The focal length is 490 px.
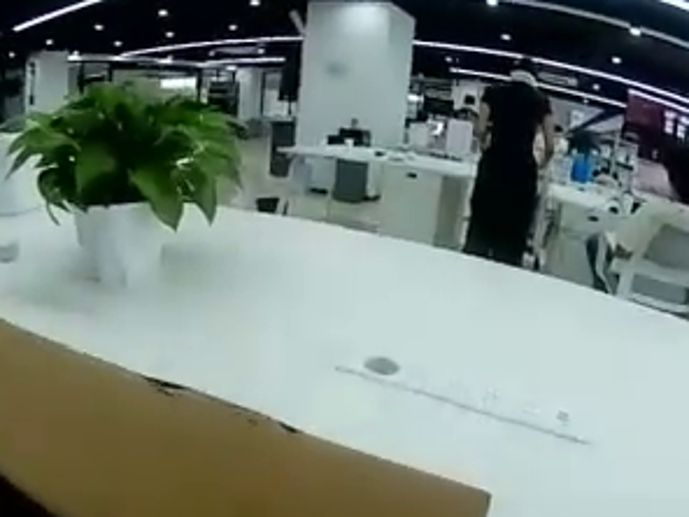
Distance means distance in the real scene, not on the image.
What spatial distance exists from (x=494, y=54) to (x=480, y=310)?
20.570 ft

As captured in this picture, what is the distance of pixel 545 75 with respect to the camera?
582.0cm

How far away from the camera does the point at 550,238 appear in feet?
9.754

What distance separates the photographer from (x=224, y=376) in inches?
19.11

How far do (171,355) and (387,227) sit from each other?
115.66 inches

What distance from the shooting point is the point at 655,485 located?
367mm

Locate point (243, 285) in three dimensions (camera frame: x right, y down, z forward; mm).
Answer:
(-155, 39, 743)

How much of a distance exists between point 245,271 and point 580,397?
0.543 m

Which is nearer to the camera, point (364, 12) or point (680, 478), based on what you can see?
point (680, 478)

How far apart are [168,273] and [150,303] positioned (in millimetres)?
128

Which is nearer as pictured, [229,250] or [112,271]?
[112,271]

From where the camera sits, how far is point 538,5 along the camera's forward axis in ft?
14.984

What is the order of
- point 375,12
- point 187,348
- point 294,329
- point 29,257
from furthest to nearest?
point 375,12, point 29,257, point 294,329, point 187,348

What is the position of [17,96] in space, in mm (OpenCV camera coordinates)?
(-4732, -2708, 5901)

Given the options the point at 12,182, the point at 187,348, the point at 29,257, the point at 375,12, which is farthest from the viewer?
the point at 375,12

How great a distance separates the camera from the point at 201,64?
20.098 feet

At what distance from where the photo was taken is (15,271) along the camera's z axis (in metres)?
0.740

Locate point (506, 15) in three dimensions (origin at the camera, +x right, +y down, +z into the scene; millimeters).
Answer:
(1981, -3066, 5288)

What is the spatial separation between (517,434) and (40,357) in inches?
17.15

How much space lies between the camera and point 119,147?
63.2 centimetres

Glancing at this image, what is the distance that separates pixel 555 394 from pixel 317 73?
567.3 cm

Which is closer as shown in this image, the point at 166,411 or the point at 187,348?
the point at 166,411

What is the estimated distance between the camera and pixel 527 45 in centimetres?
578.5
